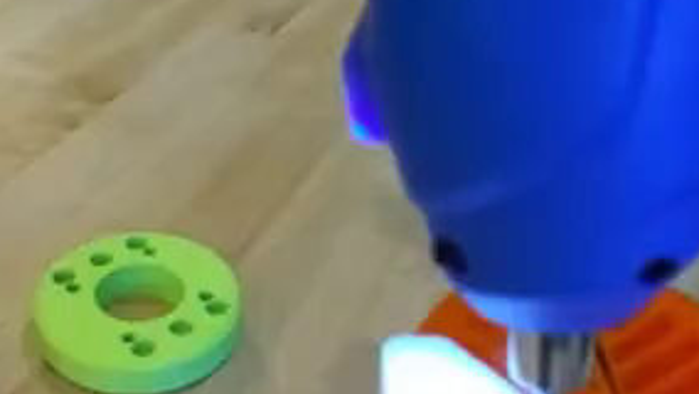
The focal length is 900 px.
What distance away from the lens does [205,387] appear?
37.1 centimetres

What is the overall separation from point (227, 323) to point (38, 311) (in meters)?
0.08

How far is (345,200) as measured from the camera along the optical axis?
494 mm

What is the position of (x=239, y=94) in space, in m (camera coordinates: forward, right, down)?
(0.575, -0.070, -0.065)

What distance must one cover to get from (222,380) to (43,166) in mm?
186

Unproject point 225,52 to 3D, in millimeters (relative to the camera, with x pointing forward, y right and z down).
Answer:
(621, -86, -99)

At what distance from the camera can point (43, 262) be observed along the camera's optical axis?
1.392 ft

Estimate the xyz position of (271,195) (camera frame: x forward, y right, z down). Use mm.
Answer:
(488, -42, 0)

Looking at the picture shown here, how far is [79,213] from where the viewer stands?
458 millimetres

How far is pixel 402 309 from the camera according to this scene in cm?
42.4

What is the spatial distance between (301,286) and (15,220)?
5.85 inches

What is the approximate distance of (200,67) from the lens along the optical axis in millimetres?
600

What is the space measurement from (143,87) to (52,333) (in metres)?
0.24

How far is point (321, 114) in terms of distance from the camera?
566 mm

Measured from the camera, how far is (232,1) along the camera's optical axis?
69.1cm

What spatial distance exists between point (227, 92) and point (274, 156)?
79 millimetres

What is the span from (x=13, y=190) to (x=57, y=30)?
7.55 inches

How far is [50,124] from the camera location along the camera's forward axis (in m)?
0.52
